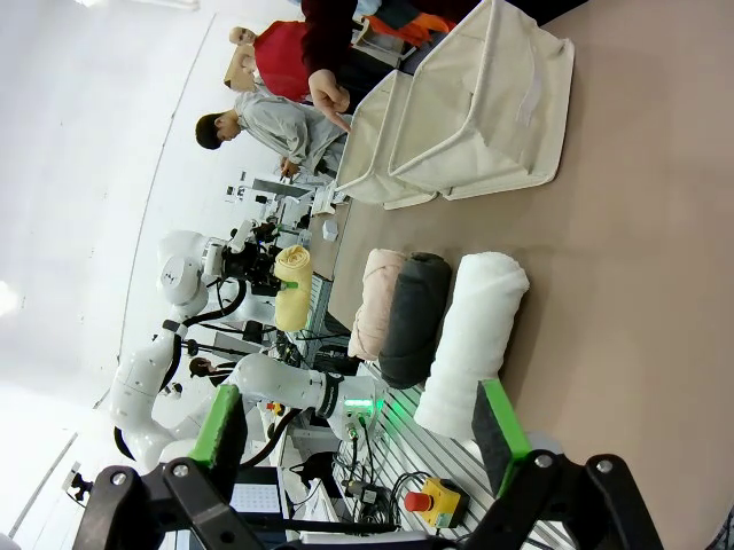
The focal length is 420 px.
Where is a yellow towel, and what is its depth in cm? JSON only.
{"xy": [294, 260], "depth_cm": 90.5}
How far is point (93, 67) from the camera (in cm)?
387.6
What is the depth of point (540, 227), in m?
0.466
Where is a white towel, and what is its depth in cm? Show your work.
Location: (493, 283)
Opposite edges: (441, 433), (501, 254)
Apparent size = √((501 − 441)² + (433 − 254)²) = 189 px
Physical size ≈ 20.9 cm
Depth = focal length × physical size / apparent size = 420 × 20.9 / 189 = 46.4 cm
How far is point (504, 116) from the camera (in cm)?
42.0
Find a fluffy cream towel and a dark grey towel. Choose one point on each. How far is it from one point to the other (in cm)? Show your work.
Fluffy cream towel: at (383, 268), depth ≈ 76.5 cm
Dark grey towel: at (424, 280), depth ≈ 60.0 cm
Difference across the image ≈ 5.8 cm
Depth difference = 76.5 − 60.0 = 16.5 cm
Straight-line distance = √(difference across the image² + depth difference²) = √(5.8² + 16.5²) = 17.5 cm
